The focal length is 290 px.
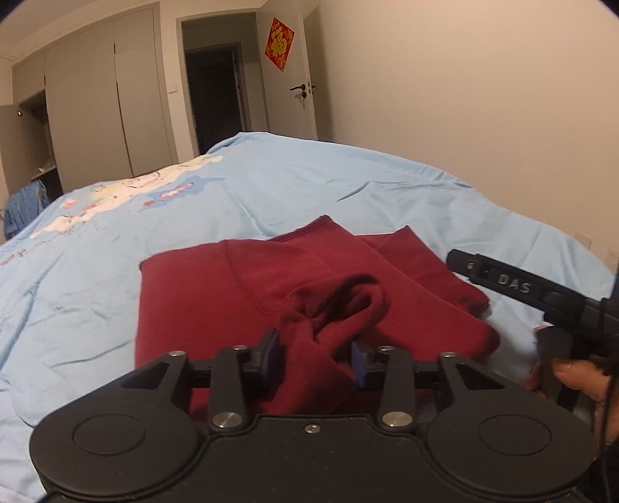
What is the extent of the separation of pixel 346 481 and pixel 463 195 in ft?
1.720

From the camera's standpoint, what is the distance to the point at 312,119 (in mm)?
2100

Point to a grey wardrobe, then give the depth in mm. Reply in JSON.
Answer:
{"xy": [96, 96], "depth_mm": 1794}

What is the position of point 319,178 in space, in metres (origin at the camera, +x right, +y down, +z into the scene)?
(0.015, -0.193, 0.624)

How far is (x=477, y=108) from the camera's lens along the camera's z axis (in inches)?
46.11

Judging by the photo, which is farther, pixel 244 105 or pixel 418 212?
pixel 244 105

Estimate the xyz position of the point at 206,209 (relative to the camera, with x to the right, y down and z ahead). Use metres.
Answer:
(-0.218, -0.114, 0.560)

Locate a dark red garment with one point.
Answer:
(232,293)

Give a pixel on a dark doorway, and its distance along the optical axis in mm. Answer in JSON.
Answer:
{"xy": [217, 96], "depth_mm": 3615}

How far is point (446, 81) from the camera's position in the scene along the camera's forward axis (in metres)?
1.260

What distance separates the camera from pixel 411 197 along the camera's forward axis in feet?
1.511

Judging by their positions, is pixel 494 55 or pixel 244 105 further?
pixel 244 105

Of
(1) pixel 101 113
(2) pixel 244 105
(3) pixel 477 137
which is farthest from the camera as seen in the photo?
(2) pixel 244 105

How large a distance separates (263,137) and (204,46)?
307.4cm

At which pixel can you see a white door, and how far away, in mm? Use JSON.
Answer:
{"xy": [298, 89], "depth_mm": 2052}

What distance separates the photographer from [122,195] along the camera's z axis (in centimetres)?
98.3

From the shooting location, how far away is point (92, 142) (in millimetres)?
1969

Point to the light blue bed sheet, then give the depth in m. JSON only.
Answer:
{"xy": [96, 271], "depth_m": 0.395}

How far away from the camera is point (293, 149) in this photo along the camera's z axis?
90.3cm

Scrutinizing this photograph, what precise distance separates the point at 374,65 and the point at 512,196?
1.312 meters

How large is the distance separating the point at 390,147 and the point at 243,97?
2.786 metres

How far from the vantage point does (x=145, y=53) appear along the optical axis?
72.37 inches
